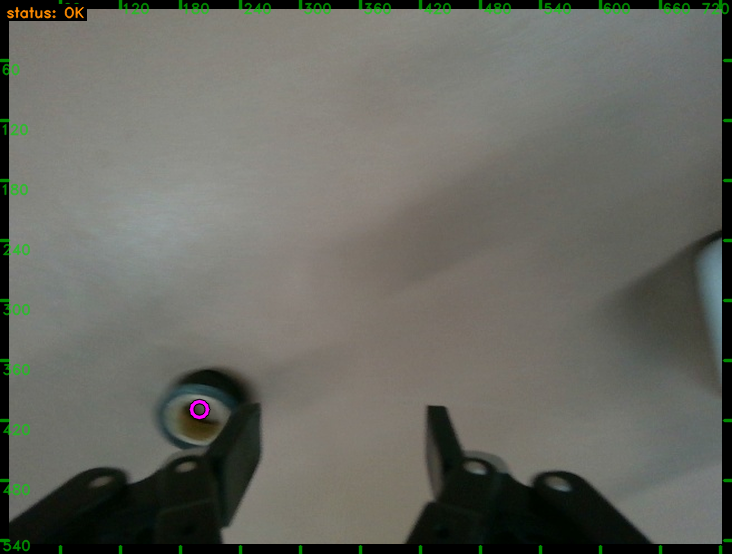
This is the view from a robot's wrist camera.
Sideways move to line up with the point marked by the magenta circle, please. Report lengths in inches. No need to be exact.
4 in to the left

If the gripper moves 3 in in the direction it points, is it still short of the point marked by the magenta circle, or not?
yes

